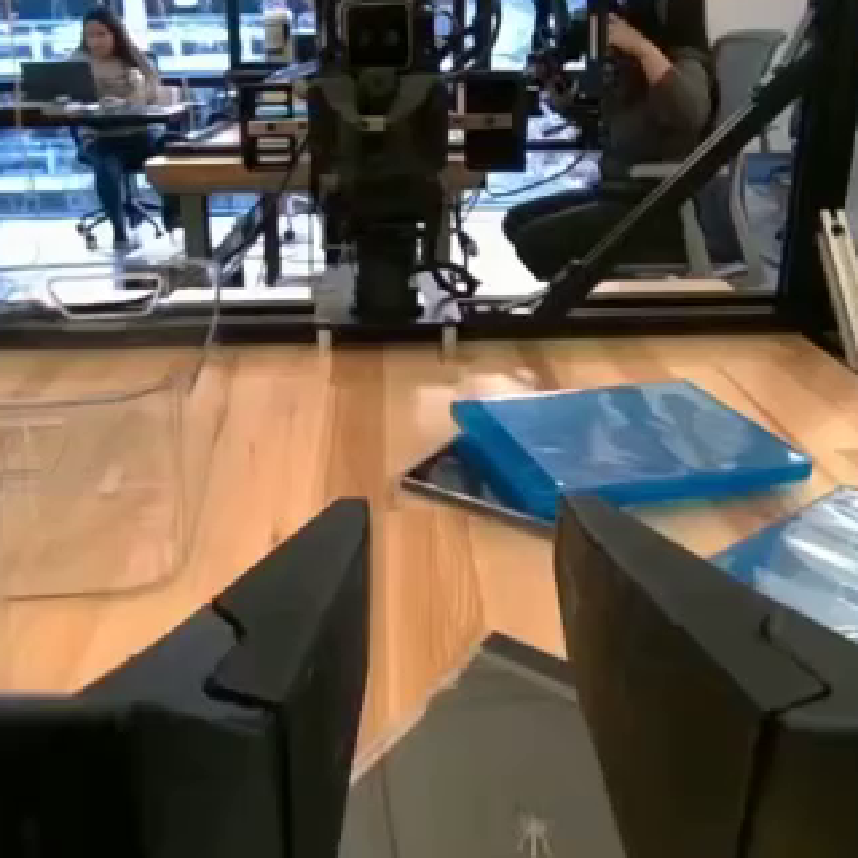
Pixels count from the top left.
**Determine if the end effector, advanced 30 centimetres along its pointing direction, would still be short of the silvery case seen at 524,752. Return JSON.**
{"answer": false}

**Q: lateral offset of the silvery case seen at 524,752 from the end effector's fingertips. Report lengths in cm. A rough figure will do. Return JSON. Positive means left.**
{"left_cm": -4}

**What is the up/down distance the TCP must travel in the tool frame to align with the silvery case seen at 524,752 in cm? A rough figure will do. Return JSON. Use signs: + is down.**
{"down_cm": 18}

